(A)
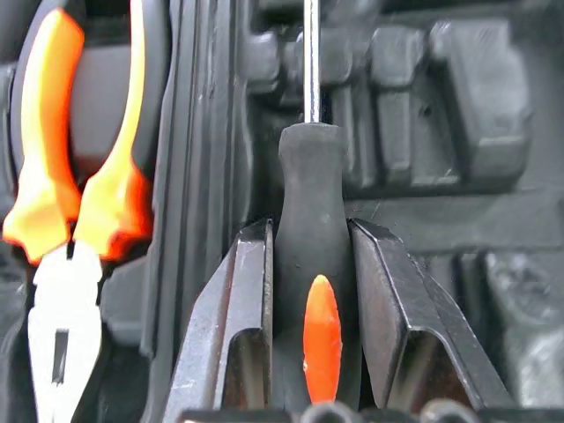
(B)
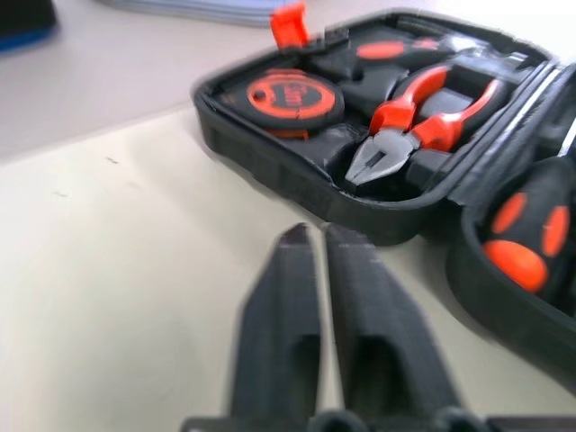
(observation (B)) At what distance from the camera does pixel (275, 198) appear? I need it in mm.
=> 174
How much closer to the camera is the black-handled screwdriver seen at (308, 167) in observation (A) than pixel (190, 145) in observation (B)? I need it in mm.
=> 117
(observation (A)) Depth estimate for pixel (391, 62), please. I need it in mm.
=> 106
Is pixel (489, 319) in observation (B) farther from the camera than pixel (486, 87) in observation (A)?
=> yes
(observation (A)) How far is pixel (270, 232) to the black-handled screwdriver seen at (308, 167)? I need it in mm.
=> 19
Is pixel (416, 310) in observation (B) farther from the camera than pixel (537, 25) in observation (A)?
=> no
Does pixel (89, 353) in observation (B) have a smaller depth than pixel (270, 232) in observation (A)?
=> no
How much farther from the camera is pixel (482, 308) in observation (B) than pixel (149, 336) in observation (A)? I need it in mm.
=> 32
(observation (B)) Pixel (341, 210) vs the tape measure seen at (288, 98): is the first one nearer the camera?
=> yes
